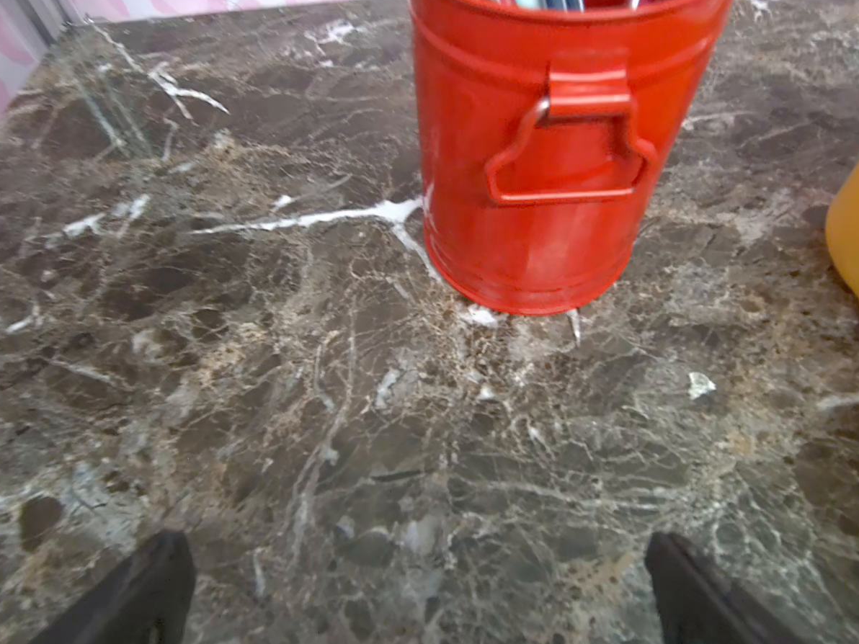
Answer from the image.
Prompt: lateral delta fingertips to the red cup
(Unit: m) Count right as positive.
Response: 0.03

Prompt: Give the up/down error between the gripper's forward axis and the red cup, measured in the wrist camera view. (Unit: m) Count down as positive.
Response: -0.07

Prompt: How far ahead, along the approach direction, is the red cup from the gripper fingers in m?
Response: 0.06

